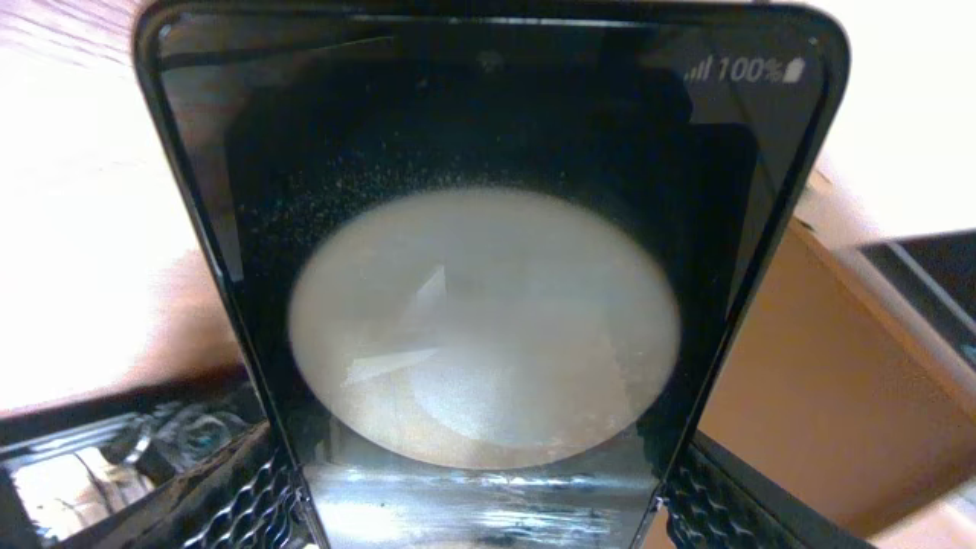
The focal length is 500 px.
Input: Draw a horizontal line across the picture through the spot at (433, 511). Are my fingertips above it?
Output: Yes.
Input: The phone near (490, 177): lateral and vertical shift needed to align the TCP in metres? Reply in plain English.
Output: To point right at the phone near (490, 177), I need to shift 0.001 metres right and 0.056 metres up.
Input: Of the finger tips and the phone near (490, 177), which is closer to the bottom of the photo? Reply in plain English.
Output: The finger tips are closer to the bottom edge than the phone near (490, 177).
